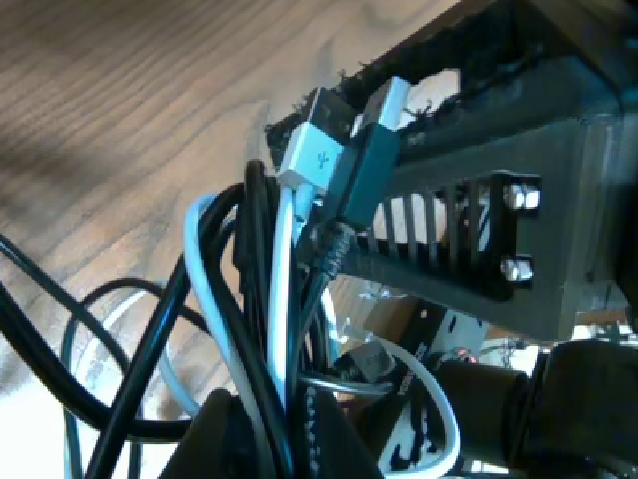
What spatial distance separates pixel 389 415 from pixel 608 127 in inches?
11.45

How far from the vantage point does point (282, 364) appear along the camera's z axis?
9.7 cm

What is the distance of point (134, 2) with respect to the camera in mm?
224

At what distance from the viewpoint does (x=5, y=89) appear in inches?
7.16

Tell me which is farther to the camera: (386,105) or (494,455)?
(494,455)

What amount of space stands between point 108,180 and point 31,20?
68mm

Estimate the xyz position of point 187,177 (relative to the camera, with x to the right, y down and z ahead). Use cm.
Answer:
(-6.4, -3.0, 24.8)

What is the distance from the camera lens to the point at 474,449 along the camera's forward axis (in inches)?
12.94

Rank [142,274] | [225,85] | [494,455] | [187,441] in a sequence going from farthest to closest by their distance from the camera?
1. [494,455]
2. [225,85]
3. [142,274]
4. [187,441]

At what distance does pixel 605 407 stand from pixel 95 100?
11.42 inches

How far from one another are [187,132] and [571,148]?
19.1cm

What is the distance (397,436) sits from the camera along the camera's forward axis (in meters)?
0.349

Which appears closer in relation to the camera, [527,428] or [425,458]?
[527,428]

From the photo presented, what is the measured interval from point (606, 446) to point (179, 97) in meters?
0.272

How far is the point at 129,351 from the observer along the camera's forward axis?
224mm

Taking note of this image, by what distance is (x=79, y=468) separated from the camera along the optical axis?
0.644 ft

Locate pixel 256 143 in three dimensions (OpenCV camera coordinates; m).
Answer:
(-0.035, -0.053, 0.285)

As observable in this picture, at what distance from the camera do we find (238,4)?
27.4 cm

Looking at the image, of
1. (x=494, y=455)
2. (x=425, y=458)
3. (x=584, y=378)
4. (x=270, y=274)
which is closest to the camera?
(x=270, y=274)

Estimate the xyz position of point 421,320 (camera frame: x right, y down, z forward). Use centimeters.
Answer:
(7.6, 6.1, 40.1)

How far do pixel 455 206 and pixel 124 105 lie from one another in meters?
0.162

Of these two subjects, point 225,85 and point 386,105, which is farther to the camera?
point 225,85

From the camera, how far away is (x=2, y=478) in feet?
0.598
